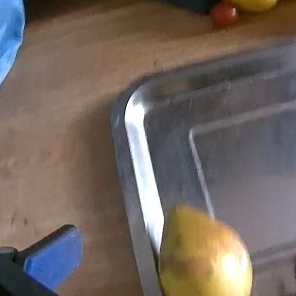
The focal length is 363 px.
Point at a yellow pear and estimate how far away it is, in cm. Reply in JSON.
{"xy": [204, 271], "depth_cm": 17.4}
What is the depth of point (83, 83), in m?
0.301
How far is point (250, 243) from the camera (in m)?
0.229
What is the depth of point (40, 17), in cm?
34.9
